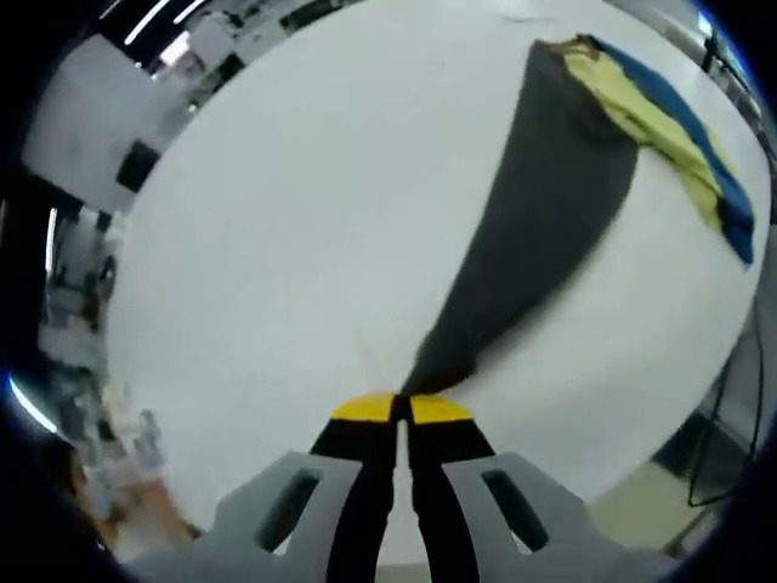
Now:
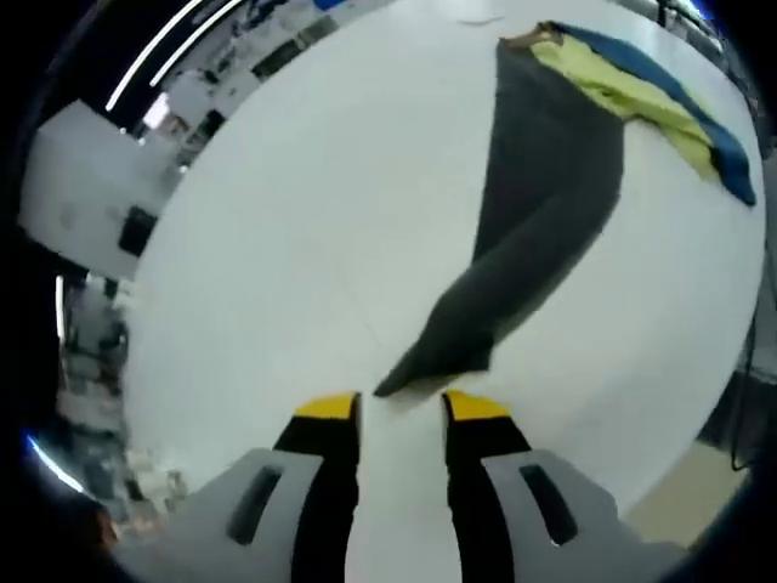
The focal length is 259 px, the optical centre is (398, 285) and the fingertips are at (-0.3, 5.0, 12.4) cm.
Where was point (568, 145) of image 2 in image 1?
[580, 159]
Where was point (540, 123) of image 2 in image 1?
[557, 131]
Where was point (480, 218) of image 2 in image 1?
[482, 217]
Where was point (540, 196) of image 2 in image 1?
[544, 202]
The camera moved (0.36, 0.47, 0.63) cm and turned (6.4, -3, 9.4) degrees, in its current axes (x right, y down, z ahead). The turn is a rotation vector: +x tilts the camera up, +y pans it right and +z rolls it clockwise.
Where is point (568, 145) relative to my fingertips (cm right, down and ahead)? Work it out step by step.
Same point in image 1: (580, 159)
Lens distortion: too large to triangulate
Estimated depth ≈ 16.3 cm
Right of the camera ≈ 14.7 cm
Down from the camera ≈ -12.1 cm
From the fingertips = (right, down, depth) − fingertips = (14.7, -12.1, 16.3) − (-0.3, 5.0, 12.4) = (15.0, -17.1, 3.9) cm
Between the fingers? no
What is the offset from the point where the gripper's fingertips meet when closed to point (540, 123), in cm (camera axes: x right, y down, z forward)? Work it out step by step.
Same point in image 1: (557, 131)
Lens distortion: too large to triangulate
Estimated depth ≈ 17.8 cm
Right of the camera ≈ 13.2 cm
Down from the camera ≈ -15.0 cm
From the fingertips = (right, down, depth) − fingertips = (13.2, -15.0, 17.8) − (-0.3, 5.0, 12.4) = (13.5, -20.0, 5.4) cm
Between the fingers? no
